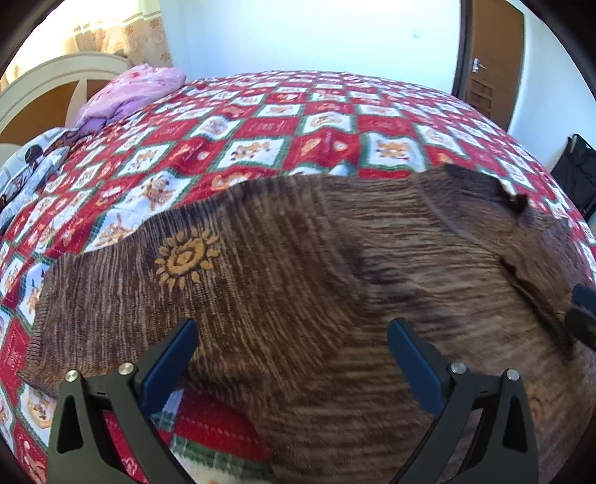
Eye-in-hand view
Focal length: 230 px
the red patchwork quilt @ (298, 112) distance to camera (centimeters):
35.7
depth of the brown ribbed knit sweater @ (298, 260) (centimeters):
13.5
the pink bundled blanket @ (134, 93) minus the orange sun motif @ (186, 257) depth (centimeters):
46.0
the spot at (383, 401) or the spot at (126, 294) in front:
spot at (383, 401)
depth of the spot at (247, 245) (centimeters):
14.9
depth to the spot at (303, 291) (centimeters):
12.4
